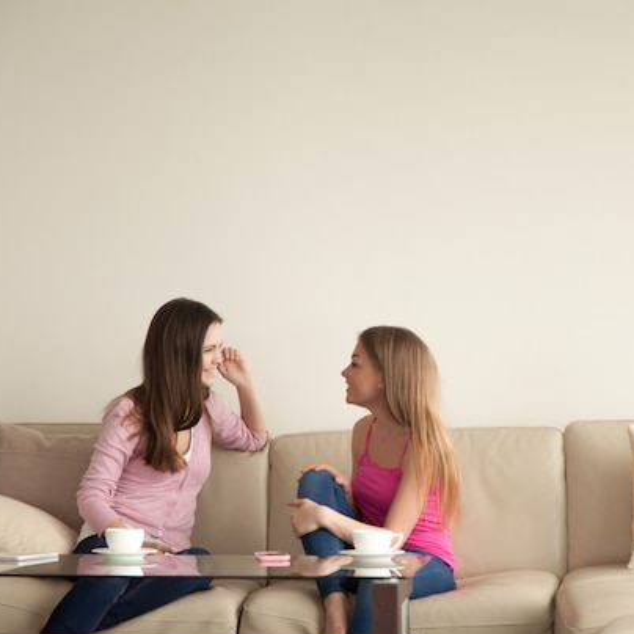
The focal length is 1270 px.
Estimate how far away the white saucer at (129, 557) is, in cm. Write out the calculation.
Opposite edges: (93, 553), (157, 553)
True span ≈ 13.3 cm
Span in pixels = 157 − 93 = 64 px
Distance = focal length × true span ÷ span in pixels = 1270 × 13.3 ÷ 64 = 263.9 cm
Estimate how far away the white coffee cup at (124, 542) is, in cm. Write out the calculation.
Opposite edges: (104, 536), (145, 536)
True span ≈ 8.5 cm
Span in pixels = 145 − 104 = 41 px
Distance = focal length × true span ÷ span in pixels = 1270 × 8.5 ÷ 41 = 263.3 cm
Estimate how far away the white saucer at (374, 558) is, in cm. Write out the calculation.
Opposite edges: (341, 552), (401, 554)
True span ≈ 12.1 cm
Span in pixels = √((401 − 341)² + (554 − 552)²) = 60 px
Distance = focal length × true span ÷ span in pixels = 1270 × 12.1 ÷ 60 = 256.1 cm
